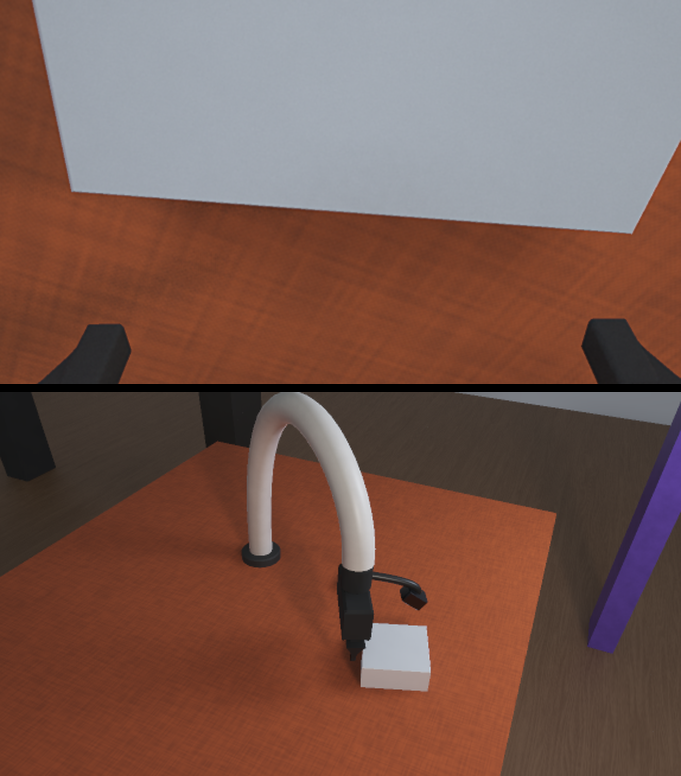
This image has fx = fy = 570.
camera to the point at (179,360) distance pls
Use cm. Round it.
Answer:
22 cm
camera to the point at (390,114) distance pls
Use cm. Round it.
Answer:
10 cm
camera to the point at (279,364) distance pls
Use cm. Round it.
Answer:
22 cm
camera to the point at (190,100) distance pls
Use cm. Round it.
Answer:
10 cm
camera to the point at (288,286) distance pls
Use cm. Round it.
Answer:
20 cm
